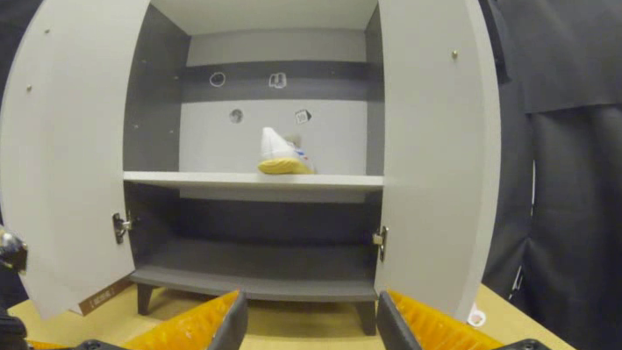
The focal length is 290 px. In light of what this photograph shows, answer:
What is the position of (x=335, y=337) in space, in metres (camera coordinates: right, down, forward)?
(0.046, 0.333, 0.431)

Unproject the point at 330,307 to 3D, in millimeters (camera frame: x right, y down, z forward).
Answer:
(42, 320, 540)

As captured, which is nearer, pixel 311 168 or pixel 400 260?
pixel 400 260

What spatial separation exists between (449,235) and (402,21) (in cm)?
31.7

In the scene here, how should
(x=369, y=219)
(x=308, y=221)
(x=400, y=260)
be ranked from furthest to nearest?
(x=308, y=221) → (x=369, y=219) → (x=400, y=260)

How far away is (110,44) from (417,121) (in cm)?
51.8

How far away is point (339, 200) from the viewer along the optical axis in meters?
0.671

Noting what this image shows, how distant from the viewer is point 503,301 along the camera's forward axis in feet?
1.649

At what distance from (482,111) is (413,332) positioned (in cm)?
16.4

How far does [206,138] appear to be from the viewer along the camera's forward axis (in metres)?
0.717

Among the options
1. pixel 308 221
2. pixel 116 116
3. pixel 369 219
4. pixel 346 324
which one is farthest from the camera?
pixel 308 221

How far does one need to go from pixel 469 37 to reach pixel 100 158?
0.524 meters

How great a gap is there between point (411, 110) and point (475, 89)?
137 millimetres

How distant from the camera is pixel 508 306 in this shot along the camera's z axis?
47.2 cm

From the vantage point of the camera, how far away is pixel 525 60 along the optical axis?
83.7 centimetres

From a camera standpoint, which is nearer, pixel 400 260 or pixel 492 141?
pixel 492 141

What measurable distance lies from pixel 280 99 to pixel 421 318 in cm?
68.5

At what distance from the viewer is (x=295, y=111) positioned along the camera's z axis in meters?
0.711

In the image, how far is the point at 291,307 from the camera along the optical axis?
53.7 centimetres

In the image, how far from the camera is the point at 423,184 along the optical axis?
273mm

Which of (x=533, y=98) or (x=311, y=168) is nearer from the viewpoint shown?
(x=311, y=168)

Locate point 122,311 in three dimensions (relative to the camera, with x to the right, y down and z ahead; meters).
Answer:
(-0.401, 0.322, 0.427)

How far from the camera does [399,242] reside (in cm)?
33.0
